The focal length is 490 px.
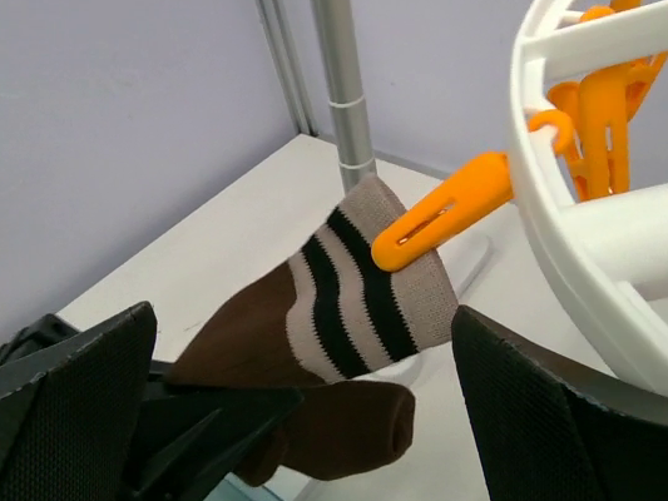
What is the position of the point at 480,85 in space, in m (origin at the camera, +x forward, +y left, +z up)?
(0.586, -0.172, 0.194)

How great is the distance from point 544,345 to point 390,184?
31.4 cm

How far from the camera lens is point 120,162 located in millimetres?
687

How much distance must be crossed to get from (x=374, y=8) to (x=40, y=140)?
0.455 m

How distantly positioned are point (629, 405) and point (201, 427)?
173 millimetres

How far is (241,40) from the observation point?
0.746 m

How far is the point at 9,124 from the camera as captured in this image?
572mm

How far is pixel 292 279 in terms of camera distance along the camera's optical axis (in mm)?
203

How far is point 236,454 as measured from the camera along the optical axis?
214 mm

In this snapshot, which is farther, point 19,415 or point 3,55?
point 3,55

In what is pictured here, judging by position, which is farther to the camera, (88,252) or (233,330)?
(88,252)

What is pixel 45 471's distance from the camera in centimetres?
8.6

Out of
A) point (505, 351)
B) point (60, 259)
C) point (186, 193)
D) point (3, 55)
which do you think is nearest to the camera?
point (505, 351)

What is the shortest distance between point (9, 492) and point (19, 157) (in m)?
0.640

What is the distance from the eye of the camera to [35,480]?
8.2 cm

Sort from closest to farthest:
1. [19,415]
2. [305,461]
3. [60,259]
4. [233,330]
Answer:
[19,415], [233,330], [305,461], [60,259]

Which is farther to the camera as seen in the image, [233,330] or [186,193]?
[186,193]

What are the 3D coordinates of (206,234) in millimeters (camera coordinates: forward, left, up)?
(713, 188, 23)

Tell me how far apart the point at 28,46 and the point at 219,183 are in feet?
1.104

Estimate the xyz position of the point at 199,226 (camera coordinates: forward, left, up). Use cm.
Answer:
(73.2, 20.2, 3.7)

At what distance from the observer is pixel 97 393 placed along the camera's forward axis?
0.106 meters

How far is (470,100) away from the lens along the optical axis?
0.608 metres
